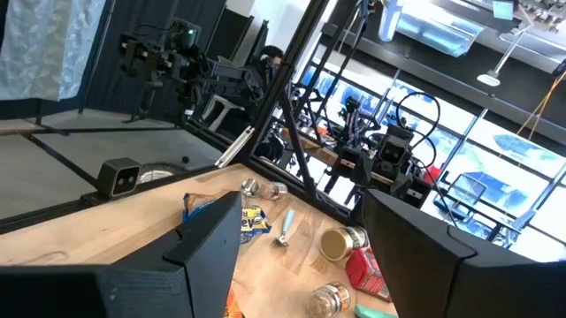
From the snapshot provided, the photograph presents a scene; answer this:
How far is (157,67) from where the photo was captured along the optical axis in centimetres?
68.6

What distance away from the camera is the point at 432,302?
2.67 inches

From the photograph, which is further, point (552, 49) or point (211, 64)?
point (552, 49)

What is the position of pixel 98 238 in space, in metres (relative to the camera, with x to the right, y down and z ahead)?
(-0.208, 0.092, 0.326)

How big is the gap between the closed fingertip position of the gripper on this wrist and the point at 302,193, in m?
0.673

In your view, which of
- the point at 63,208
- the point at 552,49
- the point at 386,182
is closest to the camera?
the point at 63,208

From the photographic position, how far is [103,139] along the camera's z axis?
246.9 centimetres

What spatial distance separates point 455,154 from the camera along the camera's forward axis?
174.27 inches

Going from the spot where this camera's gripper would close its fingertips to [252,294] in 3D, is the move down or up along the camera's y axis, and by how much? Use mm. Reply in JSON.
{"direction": "down", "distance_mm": 154}

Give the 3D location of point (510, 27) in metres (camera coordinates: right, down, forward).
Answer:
(2.633, -1.487, 3.266)

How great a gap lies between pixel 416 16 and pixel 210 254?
15.290 feet

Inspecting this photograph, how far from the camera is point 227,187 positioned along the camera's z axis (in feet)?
2.034

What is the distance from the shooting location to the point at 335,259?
529mm

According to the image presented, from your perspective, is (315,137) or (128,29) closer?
(315,137)

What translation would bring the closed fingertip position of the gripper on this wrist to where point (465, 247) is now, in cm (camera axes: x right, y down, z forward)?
(3.0, 0.1, -4.6)

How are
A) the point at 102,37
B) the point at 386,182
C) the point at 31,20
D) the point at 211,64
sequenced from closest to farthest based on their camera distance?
the point at 386,182 → the point at 211,64 → the point at 31,20 → the point at 102,37

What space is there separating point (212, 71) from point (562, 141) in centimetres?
516.6

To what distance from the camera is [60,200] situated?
1558 mm

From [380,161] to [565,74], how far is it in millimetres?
4819

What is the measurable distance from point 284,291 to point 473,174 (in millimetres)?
4947

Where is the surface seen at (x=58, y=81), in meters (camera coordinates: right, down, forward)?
(-1.688, -0.578, 2.170)

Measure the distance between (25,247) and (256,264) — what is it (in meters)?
0.265

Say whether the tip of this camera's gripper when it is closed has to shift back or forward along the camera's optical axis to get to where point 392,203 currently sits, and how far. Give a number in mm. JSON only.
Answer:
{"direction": "back", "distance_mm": 18}

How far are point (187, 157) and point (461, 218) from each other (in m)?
4.136

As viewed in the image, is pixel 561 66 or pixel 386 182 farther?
pixel 561 66

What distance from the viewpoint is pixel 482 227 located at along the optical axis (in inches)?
169.75

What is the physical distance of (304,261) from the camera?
0.496m
